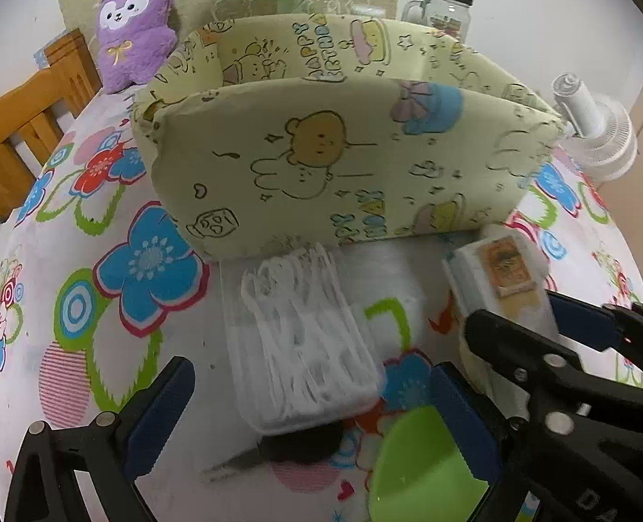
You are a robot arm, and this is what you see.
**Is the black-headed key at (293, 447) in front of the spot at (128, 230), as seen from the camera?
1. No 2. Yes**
2.

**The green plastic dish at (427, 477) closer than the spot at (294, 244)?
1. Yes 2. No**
1.

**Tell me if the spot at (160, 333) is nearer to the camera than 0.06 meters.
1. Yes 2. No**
2.

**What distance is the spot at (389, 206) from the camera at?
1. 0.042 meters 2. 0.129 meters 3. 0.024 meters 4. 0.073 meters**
2.

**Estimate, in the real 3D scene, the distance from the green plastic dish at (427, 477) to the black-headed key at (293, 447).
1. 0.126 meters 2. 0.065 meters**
2.

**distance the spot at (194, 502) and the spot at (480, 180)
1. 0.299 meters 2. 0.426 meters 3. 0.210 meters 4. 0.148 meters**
3.

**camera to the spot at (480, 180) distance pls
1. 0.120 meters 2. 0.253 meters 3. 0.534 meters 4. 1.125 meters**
1.

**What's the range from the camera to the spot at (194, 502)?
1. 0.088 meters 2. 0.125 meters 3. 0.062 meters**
1.

